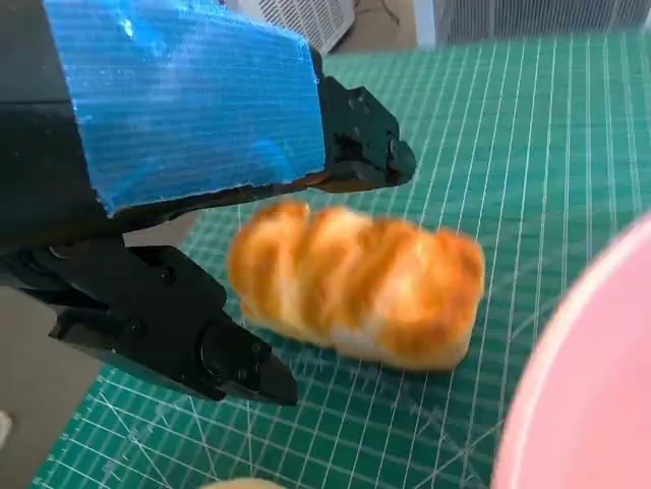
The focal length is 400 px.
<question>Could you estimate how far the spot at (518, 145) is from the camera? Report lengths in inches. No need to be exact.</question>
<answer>8 in.</answer>
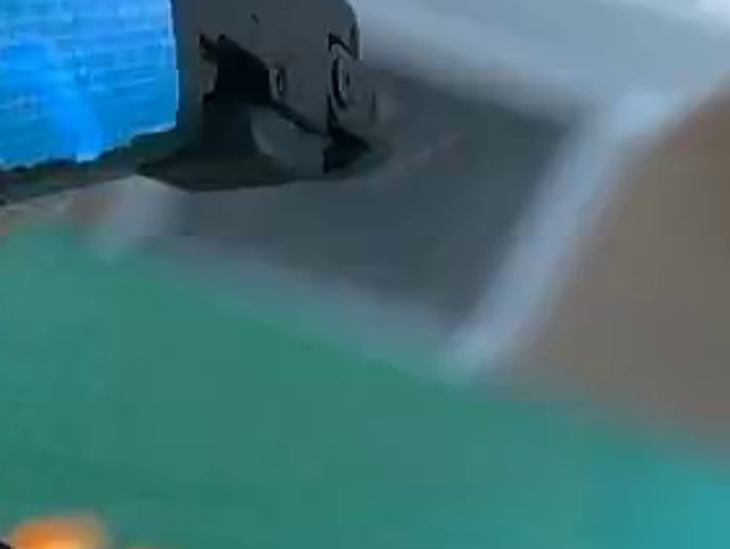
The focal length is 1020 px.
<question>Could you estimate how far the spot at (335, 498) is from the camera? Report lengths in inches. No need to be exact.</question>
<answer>14 in.</answer>
